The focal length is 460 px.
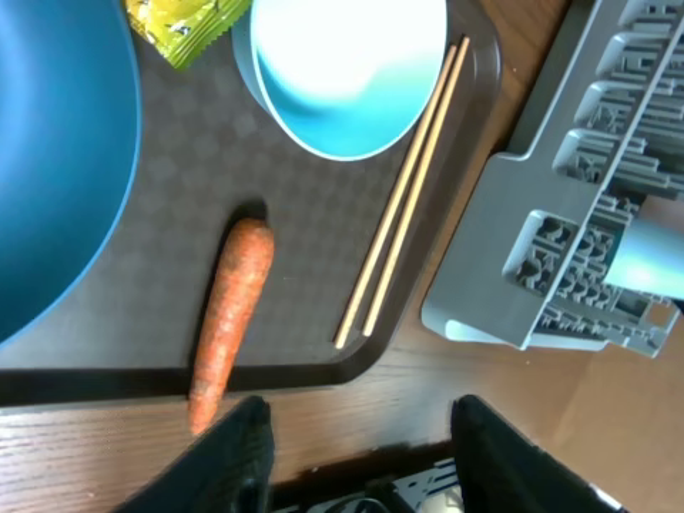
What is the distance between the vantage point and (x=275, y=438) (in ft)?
1.238

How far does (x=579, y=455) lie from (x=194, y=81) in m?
0.919

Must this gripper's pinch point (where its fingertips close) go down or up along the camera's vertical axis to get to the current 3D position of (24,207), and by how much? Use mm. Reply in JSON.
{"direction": "up", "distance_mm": 54}

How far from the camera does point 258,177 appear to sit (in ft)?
0.893

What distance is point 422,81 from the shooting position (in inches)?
10.39

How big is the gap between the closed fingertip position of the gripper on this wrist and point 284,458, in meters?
0.333

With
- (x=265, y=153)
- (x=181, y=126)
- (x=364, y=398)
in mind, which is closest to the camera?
(x=181, y=126)

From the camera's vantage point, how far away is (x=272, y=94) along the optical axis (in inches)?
9.93

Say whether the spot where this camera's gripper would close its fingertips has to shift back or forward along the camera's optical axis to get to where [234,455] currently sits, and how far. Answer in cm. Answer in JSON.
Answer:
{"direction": "back", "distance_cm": 2.5}

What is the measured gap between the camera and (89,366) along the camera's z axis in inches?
10.03

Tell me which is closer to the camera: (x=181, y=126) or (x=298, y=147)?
(x=181, y=126)

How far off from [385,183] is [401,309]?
0.113 metres

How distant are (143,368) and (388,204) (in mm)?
197

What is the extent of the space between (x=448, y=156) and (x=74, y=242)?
273mm

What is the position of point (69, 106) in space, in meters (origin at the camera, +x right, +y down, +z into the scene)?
(-0.106, -0.059, 0.182)

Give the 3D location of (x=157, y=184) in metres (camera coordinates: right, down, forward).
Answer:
(-0.094, -0.037, 0.238)

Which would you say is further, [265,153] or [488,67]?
[488,67]

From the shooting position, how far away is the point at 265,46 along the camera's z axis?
24.2 cm

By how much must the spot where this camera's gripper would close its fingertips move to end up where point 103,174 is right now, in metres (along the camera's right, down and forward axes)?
(-0.098, -0.067, 0.092)

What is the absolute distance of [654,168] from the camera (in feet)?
1.393

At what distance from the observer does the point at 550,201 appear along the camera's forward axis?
0.364 m

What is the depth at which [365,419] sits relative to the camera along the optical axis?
44.9 centimetres

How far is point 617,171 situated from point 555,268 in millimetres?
213

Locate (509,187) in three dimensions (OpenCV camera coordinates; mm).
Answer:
(143, -59, 390)

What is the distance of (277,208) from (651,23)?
32.1 centimetres

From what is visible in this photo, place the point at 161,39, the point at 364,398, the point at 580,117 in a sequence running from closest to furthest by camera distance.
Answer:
the point at 161,39, the point at 580,117, the point at 364,398

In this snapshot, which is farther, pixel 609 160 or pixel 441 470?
pixel 441 470
